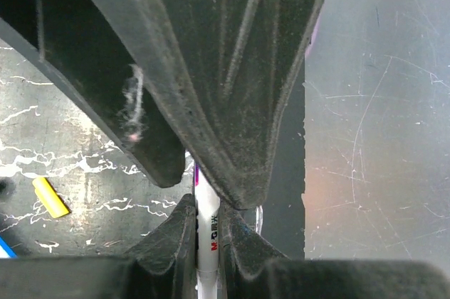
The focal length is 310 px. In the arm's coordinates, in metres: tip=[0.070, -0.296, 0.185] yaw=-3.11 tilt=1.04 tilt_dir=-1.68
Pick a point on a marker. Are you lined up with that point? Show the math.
Marker: pixel (206, 197)
Spot straight below the gripper: (207, 200)
Error right in the picture: about -0.007 m
Error up in the picture: about 0.001 m
Picture right, in the arm's axes = (cos(yaw), sin(yaw)) = (cos(-3.11), sin(-3.11)) = (-1.000, -0.032)
Picture up, in the arm's axes = (-sin(yaw), cos(yaw)) = (0.032, -1.000)
Move = error right * picture right + error up * picture up = -0.007 * (-1.000, -0.032) + 0.001 * (0.032, -1.000) = (0.007, -0.001) m
Target = tip + move = (0.070, -0.296) + (0.007, -0.001) = (0.077, -0.297) m
Length of the move = sqrt(0.007^2 + (-0.001)^2) = 0.007 m
Lined up (within 0.02 m)? 0.007 < 0.02, so yes
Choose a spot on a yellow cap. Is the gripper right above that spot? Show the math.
Yellow cap: pixel (50, 200)
Spot straight below the gripper: (207, 200)
Error right in the picture: about -0.113 m
Error up in the picture: about 0.004 m
Picture right, in the arm's axes = (cos(yaw), sin(yaw)) = (cos(-3.11), sin(-3.11)) = (-1.000, -0.032)
Picture up, in the arm's axes = (-sin(yaw), cos(yaw)) = (0.032, -1.000)
Move = error right * picture right + error up * picture up = -0.113 * (-1.000, -0.032) + 0.004 * (0.032, -1.000) = (0.113, 0.000) m
Target = tip + move = (0.070, -0.296) + (0.113, 0.000) = (0.183, -0.296) m
Length of the move = sqrt(0.113^2 + 0.000^2) = 0.113 m
Lined up (within 0.02 m)? 0.113 >= 0.02, so no
